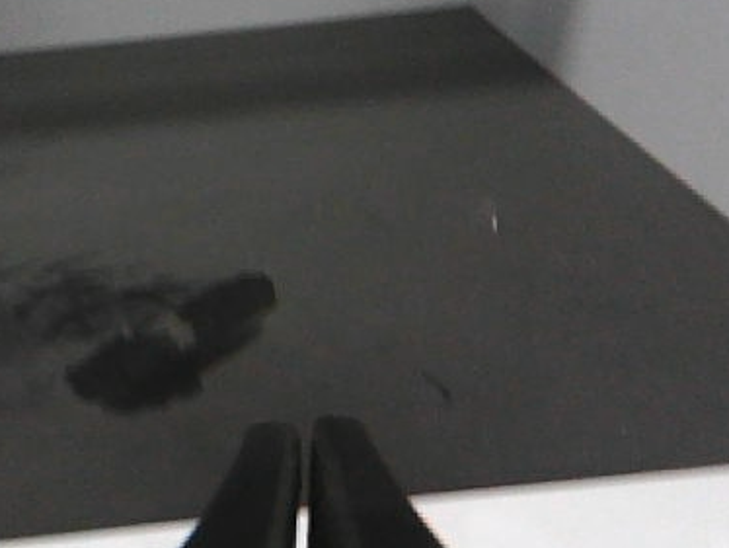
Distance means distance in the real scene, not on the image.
- spatial distance point (x=453, y=112) to point (x=314, y=480): 52.6 centimeters
- measured depth of point (x=314, y=480): 10.2 centimeters
- point (x=131, y=523) camera distance: 27.5 centimeters
- point (x=398, y=527) camera depth: 9.1 centimeters
- range delta point (x=509, y=55) minus point (x=453, y=112): 11.9 centimeters
- farther from lens, point (x=131, y=297) or point (x=182, y=486): point (x=131, y=297)
